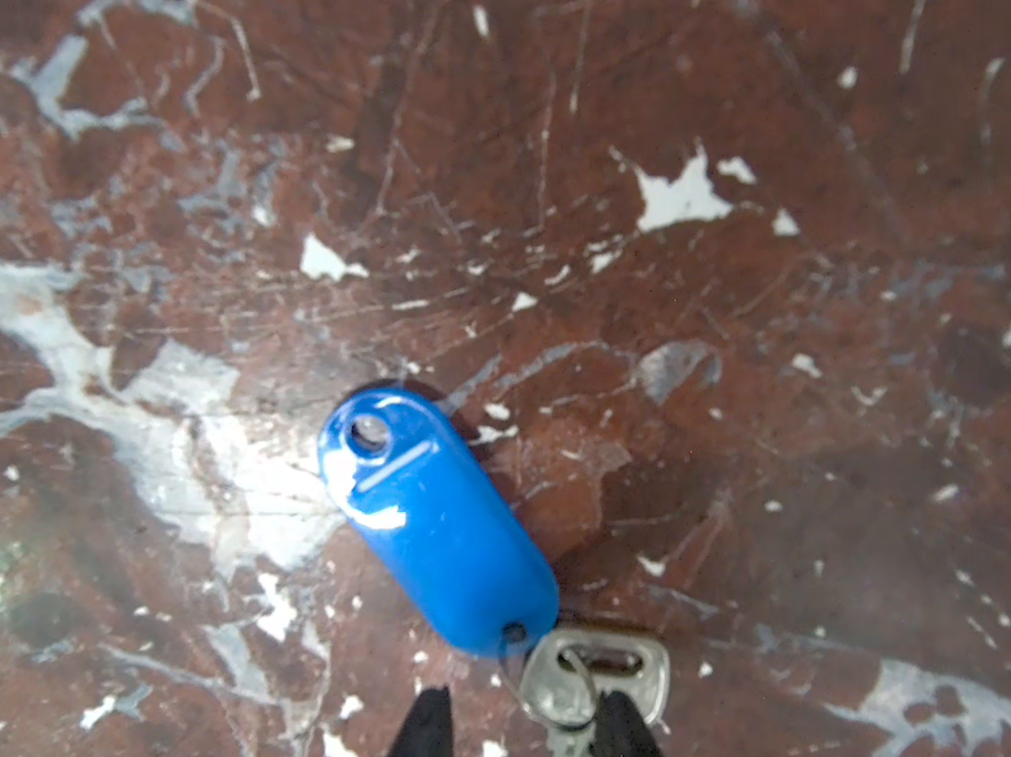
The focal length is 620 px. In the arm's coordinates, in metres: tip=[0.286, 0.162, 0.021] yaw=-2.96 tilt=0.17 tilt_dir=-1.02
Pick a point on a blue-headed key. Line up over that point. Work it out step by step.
Blue-headed key: at (405, 483)
Spot straight below the gripper: (512, 667)
Error right in the picture ≈ -0.016 m
Error up in the picture ≈ 0.031 m
Picture right, in the arm's axes = (cos(yaw), sin(yaw)) = (cos(-2.96), sin(-2.96)) = (-0.984, -0.181)
Picture up, in the arm's axes = (-sin(yaw), cos(yaw)) = (0.181, -0.984)
Move = error right * picture right + error up * picture up = -0.016 * (-0.984, -0.181) + 0.031 * (0.181, -0.984) = (0.021, -0.028) m
New position = tip + move = (0.286, 0.162) + (0.021, -0.028) = (0.307, 0.134) m
Distance to move = sqrt(0.021^2 + (-0.028)^2) = 0.035 m
Lined up before the move (within 0.02 m)? 0.035 >= 0.02, so no
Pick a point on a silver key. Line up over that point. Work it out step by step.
Silver key: at (621, 656)
Spot straight below the gripper: (512, 667)
Error right in the picture ≈ 0.019 m
Error up in the picture ≈ 0.000 m
Picture right, in the arm's axes = (cos(yaw), sin(yaw)) = (cos(-2.96), sin(-2.96)) = (-0.984, -0.181)
Picture up, in the arm's axes = (-sin(yaw), cos(yaw)) = (0.181, -0.984)
Move = error right * picture right + error up * picture up = 0.019 * (-0.984, -0.181) + 0.000 * (0.181, -0.984) = (-0.019, -0.003) m
New position = tip + move = (0.286, 0.162) + (-0.019, -0.003) = (0.267, 0.159) m
Distance to move = sqrt((-0.019)^2 + (-0.003)^2) = 0.019 m
Lined up before the move (within 0.02 m)? 0.019 < 0.02, so yes
